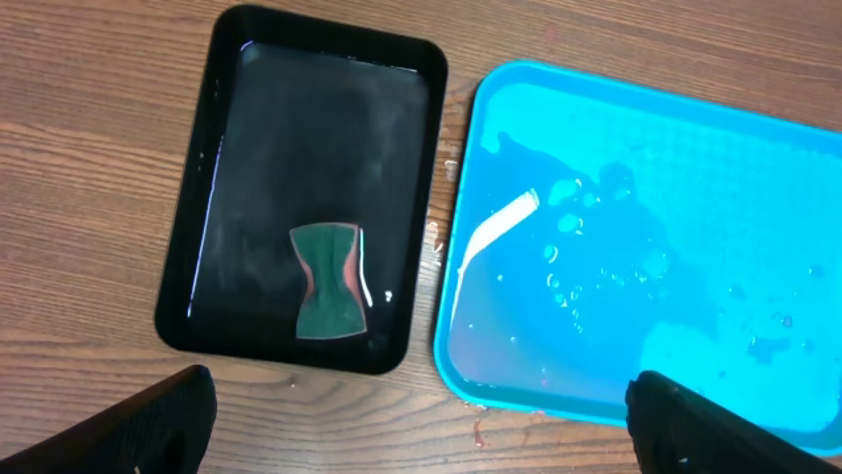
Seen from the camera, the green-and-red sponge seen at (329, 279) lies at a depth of 33.5 cm.
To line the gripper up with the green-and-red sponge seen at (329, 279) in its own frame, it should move 7.3 cm to the left and 10.4 cm down.
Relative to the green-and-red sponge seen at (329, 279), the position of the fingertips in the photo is lower.
